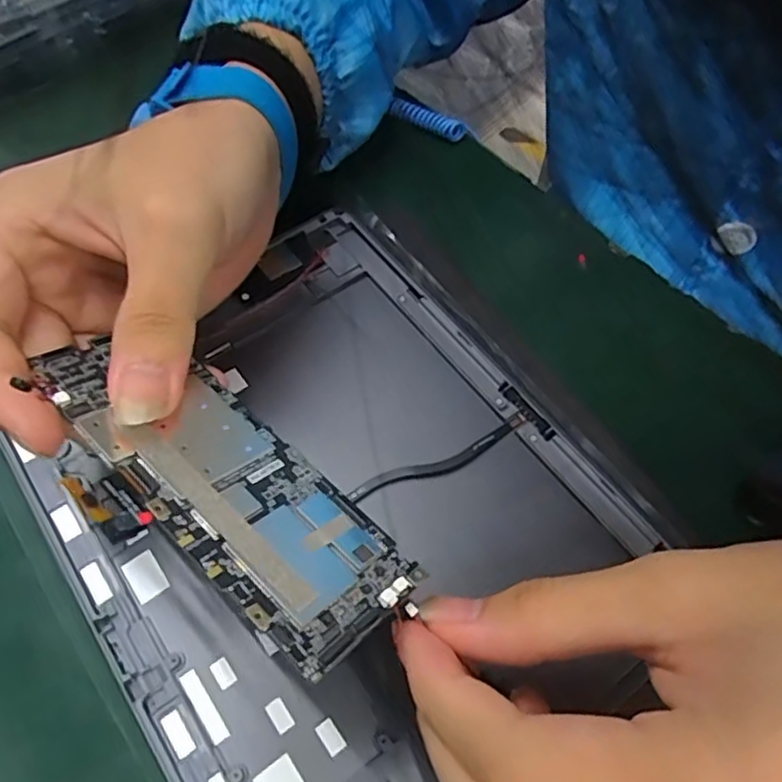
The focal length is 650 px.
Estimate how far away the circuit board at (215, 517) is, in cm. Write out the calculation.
Edges: (50, 352), (365, 637)
Actual size ≈ 11.8 cm
Size in the image = √((365 − 50)² + (637 − 352)²) = 425 px
Distance from the camera = focal length × actual size ÷ size in the image = 650 × 11.8 ÷ 425 = 18.0 cm
